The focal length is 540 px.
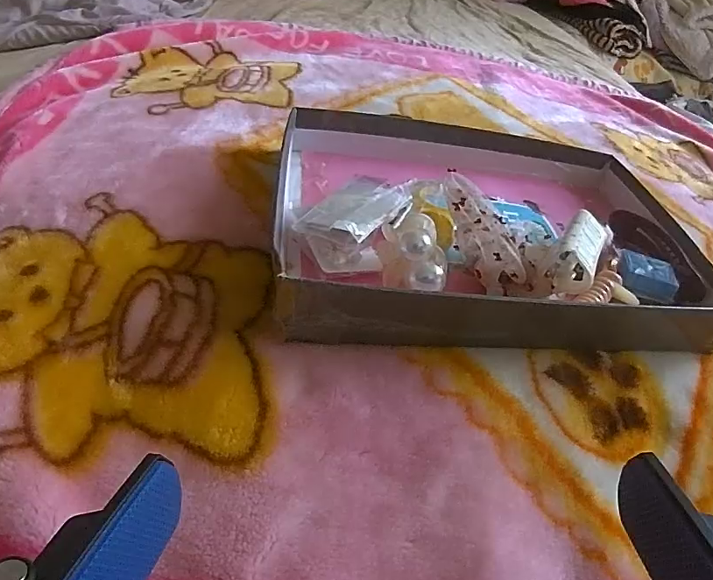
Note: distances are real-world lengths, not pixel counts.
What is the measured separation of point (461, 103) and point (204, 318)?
450 millimetres

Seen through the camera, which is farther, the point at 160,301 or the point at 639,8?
the point at 639,8

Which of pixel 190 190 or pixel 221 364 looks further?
pixel 190 190

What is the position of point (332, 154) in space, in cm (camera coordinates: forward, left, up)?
(43.9, 2.1, 11.2)

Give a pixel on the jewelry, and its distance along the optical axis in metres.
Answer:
[468, 243], 0.307 metres

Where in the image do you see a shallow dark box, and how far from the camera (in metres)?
(511, 326), 0.277 metres

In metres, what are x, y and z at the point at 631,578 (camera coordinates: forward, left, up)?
(0.199, -0.125, -0.132)

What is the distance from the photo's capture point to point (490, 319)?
270 mm

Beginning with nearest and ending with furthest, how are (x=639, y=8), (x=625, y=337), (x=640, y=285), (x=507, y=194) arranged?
(x=625, y=337), (x=640, y=285), (x=507, y=194), (x=639, y=8)

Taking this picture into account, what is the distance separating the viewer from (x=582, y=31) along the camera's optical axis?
148.0 centimetres

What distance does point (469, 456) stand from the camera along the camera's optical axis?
0.769 ft

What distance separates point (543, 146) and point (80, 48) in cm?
53.5

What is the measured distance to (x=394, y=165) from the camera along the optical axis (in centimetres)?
44.0

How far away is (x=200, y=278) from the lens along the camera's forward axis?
0.986ft

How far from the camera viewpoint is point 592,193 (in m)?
0.468

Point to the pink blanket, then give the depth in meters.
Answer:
[310,501], 0.208 meters

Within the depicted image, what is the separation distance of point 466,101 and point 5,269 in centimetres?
52.6

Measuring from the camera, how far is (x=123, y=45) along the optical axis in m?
0.578

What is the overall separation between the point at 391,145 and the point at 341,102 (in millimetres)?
125

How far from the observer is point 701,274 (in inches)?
13.49
